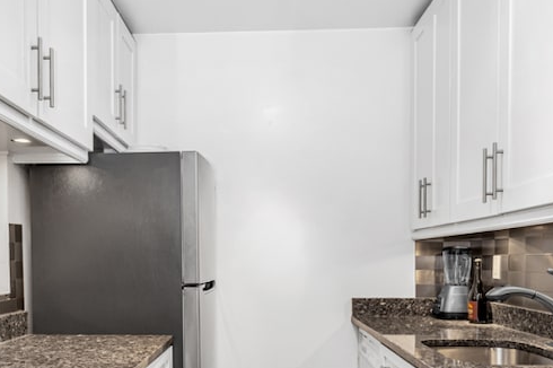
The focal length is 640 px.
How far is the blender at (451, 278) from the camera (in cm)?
312.1
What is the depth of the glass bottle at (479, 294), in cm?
292.8
